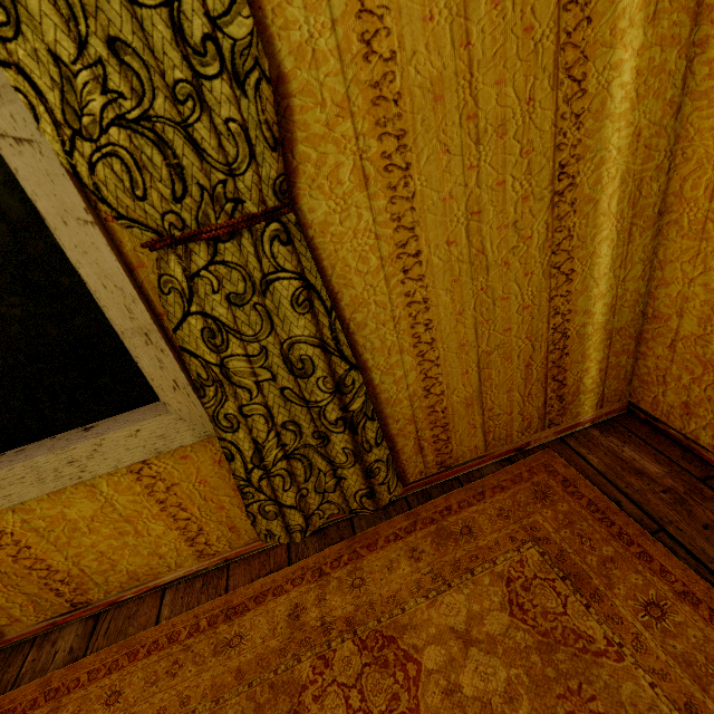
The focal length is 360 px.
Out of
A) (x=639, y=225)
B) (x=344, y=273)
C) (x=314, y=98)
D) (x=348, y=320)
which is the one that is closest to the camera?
(x=314, y=98)

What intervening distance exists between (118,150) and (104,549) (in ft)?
4.08

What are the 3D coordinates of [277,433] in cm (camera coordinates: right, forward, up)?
(-23, 102, -22)

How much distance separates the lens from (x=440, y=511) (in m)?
1.33

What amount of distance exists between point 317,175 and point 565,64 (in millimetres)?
669

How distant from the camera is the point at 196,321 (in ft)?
2.71

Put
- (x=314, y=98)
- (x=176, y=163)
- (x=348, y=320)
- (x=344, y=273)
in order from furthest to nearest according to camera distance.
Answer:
1. (x=348, y=320)
2. (x=344, y=273)
3. (x=314, y=98)
4. (x=176, y=163)

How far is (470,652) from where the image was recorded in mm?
962

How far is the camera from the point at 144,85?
63 centimetres

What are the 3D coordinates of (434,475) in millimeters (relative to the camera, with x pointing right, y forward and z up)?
(311, 1434, -477)

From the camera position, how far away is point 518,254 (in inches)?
42.5

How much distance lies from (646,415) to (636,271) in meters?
0.62

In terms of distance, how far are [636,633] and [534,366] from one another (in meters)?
0.78

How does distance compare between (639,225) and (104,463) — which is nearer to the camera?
(104,463)

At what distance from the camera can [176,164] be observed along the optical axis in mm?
690

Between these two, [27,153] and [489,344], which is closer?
[27,153]

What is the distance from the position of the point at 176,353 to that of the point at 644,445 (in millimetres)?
1689

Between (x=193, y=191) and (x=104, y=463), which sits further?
(x=104, y=463)

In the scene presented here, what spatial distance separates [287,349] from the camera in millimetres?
920

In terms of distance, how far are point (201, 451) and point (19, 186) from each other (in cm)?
80

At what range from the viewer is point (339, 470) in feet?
3.76

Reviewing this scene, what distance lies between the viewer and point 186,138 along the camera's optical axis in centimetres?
69

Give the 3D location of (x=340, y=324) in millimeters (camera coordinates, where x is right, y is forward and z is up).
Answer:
(-47, 1043, 96)
